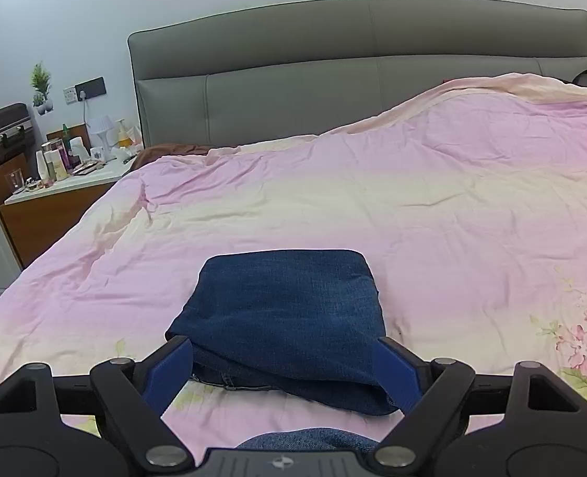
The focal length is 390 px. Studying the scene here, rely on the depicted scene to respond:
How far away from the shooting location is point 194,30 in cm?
133.8

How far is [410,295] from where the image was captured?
0.548m

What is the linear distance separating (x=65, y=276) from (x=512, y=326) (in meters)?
0.773

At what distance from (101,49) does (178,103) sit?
1.827ft

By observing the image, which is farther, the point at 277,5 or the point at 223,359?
the point at 277,5

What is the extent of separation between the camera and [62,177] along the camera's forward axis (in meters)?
1.450

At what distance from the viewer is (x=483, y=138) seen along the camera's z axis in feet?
3.172

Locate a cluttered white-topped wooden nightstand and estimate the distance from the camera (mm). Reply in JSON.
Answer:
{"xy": [55, 193], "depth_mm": 1352}

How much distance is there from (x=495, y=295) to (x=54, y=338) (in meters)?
0.677

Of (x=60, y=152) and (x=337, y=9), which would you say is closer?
(x=337, y=9)

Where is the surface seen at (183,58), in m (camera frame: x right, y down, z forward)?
(-0.423, -0.699, 1.359)

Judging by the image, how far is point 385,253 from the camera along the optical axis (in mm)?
651

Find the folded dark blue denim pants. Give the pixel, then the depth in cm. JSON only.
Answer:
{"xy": [288, 318], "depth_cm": 48.1}

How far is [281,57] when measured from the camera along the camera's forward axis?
132.0cm

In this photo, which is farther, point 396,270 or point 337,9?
point 337,9

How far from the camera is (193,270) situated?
0.668 metres

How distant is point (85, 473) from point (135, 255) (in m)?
0.739

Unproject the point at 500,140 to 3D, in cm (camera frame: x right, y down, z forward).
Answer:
(57.1, -27.3, 94.9)

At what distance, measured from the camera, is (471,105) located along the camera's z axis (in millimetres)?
1055
